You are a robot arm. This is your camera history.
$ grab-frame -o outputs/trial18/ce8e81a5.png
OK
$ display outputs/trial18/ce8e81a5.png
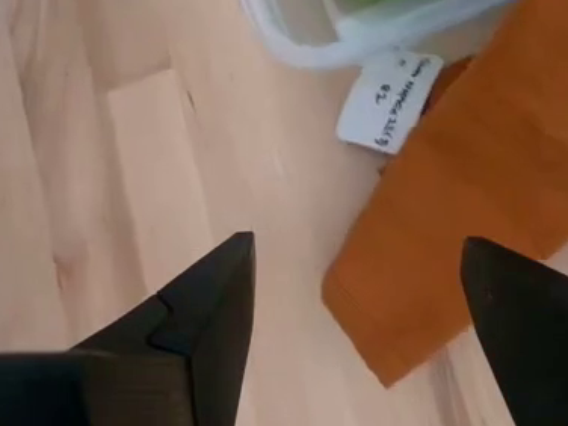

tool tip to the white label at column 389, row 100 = 12 cm
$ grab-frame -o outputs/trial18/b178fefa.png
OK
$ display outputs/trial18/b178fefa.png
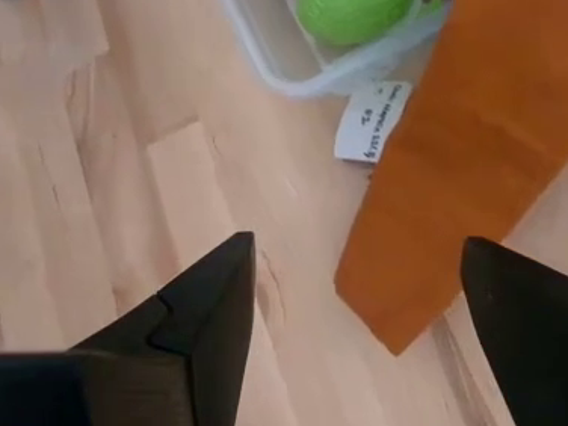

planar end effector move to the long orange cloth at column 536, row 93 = 8 cm right, then 2 cm up
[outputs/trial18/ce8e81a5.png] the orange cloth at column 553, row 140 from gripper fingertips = 9 cm
